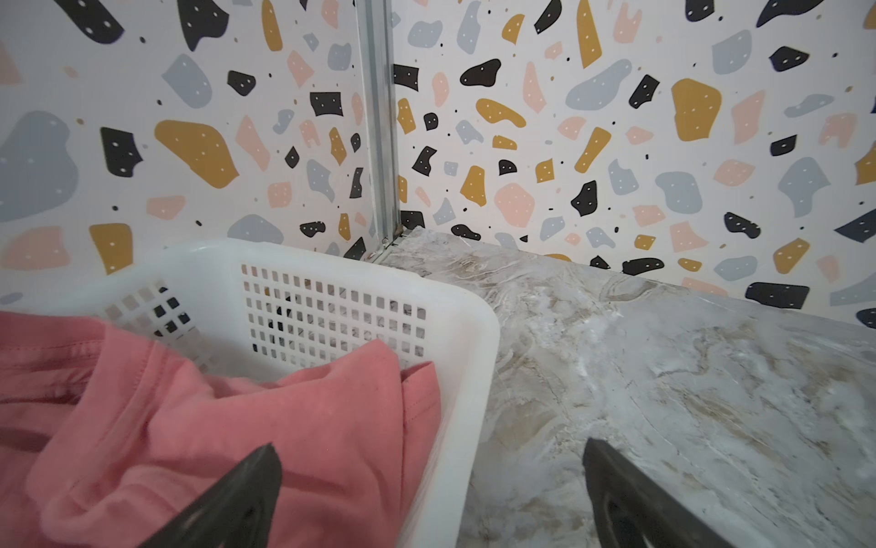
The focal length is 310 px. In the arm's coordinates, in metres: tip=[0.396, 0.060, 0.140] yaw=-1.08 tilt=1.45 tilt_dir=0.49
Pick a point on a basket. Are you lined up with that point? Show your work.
Basket: pixel (361, 275)
Where the gripper would land if lowered vertically: (428, 496)
Gap right in the image: about -0.047 m
Gap up in the image: about 0.134 m
Image right, in the arm's axes = (cos(yaw), sin(yaw)) = (cos(-1.08), sin(-1.08)) = (0.471, -0.882)
Image up, in the arm's axes = (-sin(yaw), cos(yaw)) = (0.882, 0.471)
Move = gap right * image right + gap up * image up = -0.047 * (0.471, -0.882) + 0.134 * (0.882, 0.471) = (0.096, 0.105) m
Target = tip + move = (0.396, 0.060) + (0.096, 0.105) = (0.492, 0.165) m
Distance to move = sqrt(0.096^2 + 0.105^2) = 0.142 m
Lined up (within 0.02 m)? 0.142 >= 0.02, so no
